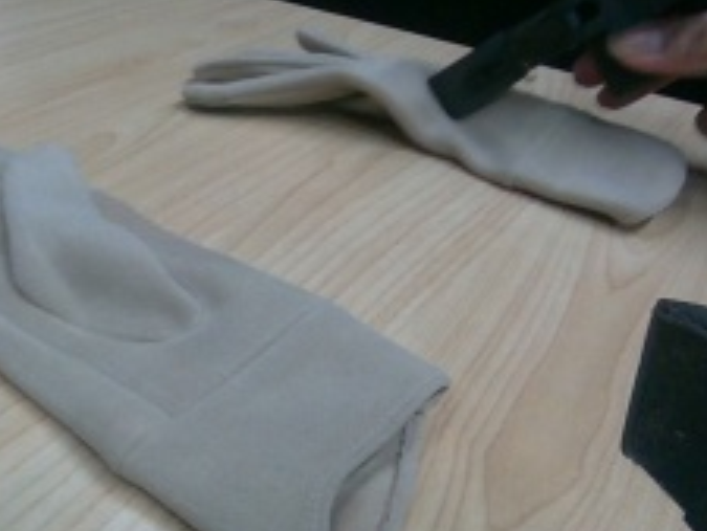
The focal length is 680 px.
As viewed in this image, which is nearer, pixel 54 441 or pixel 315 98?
pixel 54 441

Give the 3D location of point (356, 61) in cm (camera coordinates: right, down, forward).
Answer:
(0.0, -10.0, 34.6)

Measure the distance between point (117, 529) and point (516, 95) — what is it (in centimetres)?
27.9

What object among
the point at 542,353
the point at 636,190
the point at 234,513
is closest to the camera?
the point at 234,513

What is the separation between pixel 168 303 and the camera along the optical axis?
0.213 meters

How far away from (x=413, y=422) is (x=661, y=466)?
102mm

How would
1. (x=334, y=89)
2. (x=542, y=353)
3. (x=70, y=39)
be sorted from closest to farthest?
(x=542, y=353), (x=334, y=89), (x=70, y=39)

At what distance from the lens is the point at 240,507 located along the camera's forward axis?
6.05 inches

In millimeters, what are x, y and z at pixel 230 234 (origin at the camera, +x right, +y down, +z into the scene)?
(-47, -12, 258)

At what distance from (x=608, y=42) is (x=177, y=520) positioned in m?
0.256

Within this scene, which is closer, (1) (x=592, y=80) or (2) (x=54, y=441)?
(2) (x=54, y=441)

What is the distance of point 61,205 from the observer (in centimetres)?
22.8

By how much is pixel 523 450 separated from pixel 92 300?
134 mm

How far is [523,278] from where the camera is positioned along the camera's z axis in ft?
0.861

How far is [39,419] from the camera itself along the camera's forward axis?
16.8 cm

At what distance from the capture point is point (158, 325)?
205 millimetres

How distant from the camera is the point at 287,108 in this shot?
1.204 feet

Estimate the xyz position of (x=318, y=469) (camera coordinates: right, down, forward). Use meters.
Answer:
(-0.009, 0.050, 0.166)

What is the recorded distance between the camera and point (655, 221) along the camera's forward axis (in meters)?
0.315

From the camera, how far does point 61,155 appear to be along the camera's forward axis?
24.6 cm

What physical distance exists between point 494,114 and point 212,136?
0.135 metres

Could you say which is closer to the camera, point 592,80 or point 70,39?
point 592,80

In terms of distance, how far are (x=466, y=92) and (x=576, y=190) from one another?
0.227ft
